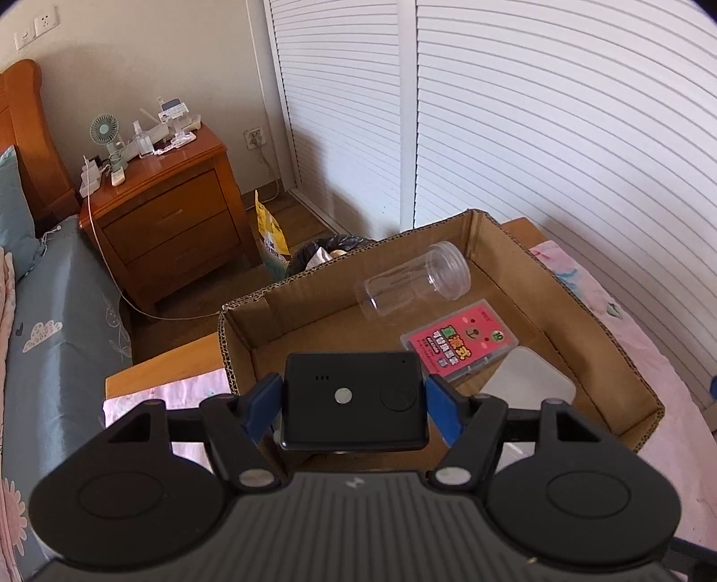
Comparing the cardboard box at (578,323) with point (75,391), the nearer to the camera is the cardboard box at (578,323).
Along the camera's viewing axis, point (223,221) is 38.5 in out.
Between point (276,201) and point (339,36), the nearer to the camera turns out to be point (339,36).
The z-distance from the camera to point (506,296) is 11.8 in.
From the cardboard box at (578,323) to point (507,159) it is 14.2 in.
